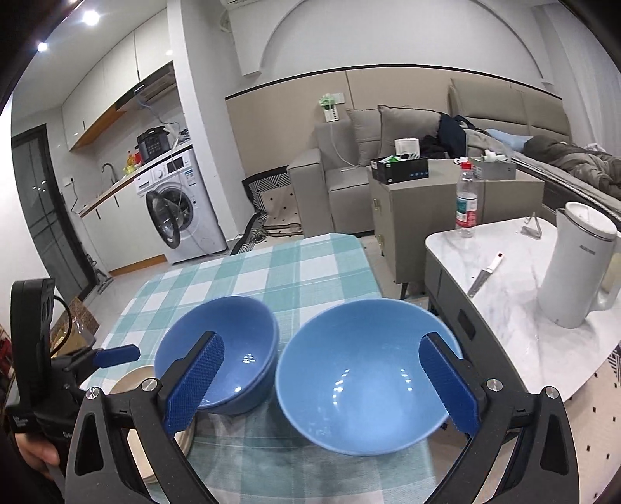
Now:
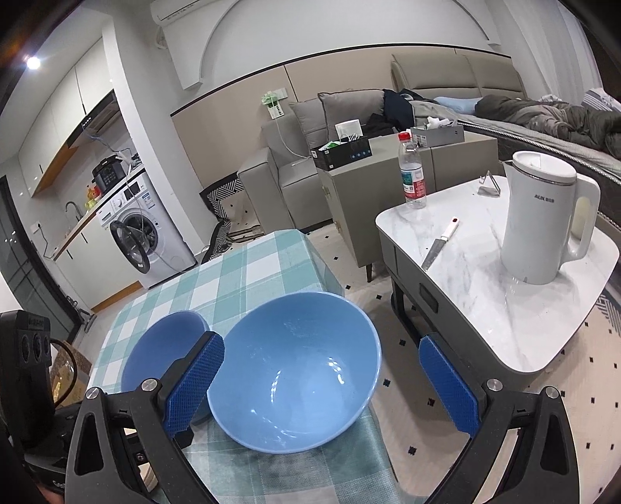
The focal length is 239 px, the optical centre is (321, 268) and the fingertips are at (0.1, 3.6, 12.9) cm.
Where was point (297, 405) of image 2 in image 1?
[356, 412]
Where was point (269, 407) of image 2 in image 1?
[330, 406]
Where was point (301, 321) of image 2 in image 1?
[372, 327]
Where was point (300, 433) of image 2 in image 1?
[357, 439]
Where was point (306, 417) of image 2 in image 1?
[365, 425]
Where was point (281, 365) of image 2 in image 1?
[346, 367]
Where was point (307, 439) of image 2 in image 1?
[363, 445]
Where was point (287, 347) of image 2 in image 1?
[354, 351]
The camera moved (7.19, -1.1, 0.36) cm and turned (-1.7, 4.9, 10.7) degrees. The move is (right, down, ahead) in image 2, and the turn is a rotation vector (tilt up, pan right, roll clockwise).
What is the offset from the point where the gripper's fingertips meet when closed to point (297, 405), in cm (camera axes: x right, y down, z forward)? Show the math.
In image 1: (356, 412)
Lens distortion: too large to triangulate
Estimated depth ≈ 22.7 cm
Right of the camera ≈ -2.6 cm
Down from the camera ≈ 14.9 cm
From the fingertips = (right, down, depth) - fingertips = (-2.6, 14.9, 22.7) - (0.1, 3.6, 12.9) = (-2.7, 11.3, 9.8) cm
Between the fingers? no
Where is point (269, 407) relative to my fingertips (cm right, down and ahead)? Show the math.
In image 1: (330, 406)
Lens distortion: too large to triangulate
Estimated depth ≈ 21.9 cm
Right of the camera ≈ -5.6 cm
Down from the camera ≈ 14.8 cm
From the fingertips = (right, down, depth) - fingertips = (-5.6, 14.8, 21.9) - (0.1, 3.6, 12.9) = (-5.7, 11.2, 9.0) cm
Between the fingers? no
